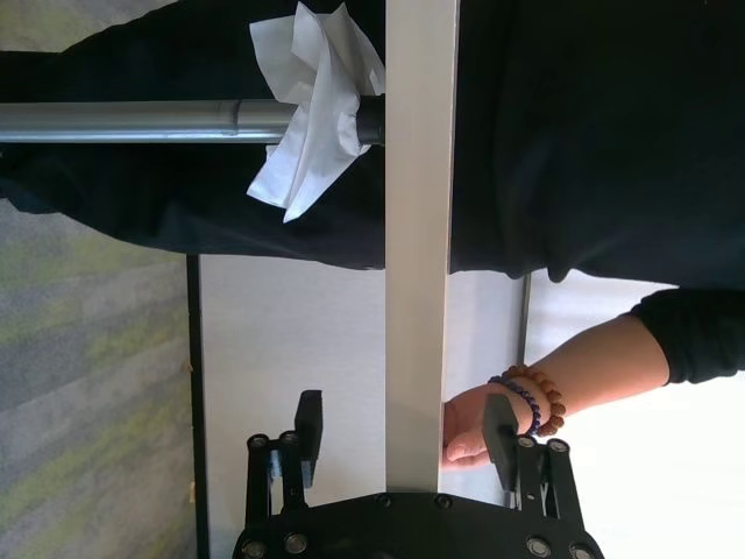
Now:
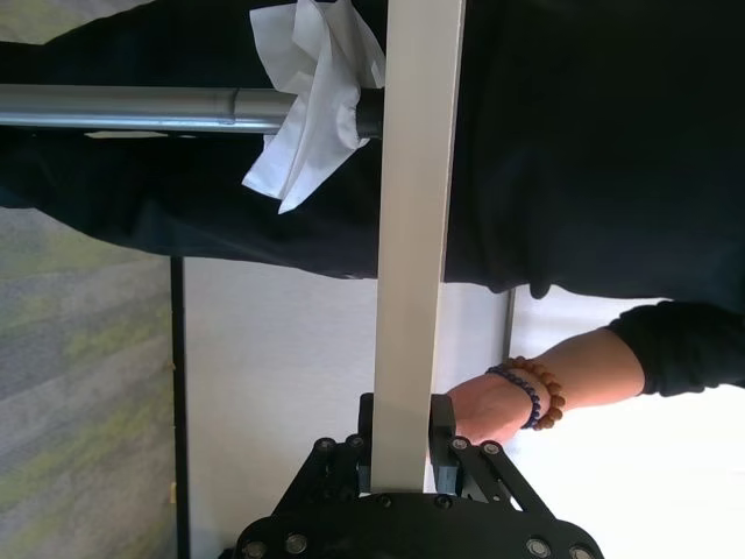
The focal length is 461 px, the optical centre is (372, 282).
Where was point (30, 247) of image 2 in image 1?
[53, 252]
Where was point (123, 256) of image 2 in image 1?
[141, 260]
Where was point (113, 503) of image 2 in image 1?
[135, 502]
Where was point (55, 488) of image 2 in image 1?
[79, 487]
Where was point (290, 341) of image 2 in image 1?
[305, 341]
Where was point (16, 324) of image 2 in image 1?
[41, 327]
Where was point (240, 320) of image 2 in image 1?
[256, 321]
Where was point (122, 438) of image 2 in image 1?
[143, 438]
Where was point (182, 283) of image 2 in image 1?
[198, 285]
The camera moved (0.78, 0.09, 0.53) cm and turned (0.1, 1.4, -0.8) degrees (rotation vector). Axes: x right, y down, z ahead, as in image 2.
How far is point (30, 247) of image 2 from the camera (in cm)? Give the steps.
Match in image 1: (53, 252)
Lens distortion: small
With the camera's turn undone = (53, 252) rotated by (-0.1, -1.4, 0.8) degrees = (37, 248)
Parallax in x = 37 − 30 = 7 px, too small to triangulate
Depth by eye ≈ 89.0 cm
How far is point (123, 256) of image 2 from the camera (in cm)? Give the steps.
Match in image 1: (141, 260)
Lens distortion: small
With the camera's turn undone = (141, 260) rotated by (-0.1, -1.4, 0.8) degrees = (127, 257)
Parallax in x = 127 − 123 = 4 px, too small to triangulate
Depth by eye ≈ 115.7 cm
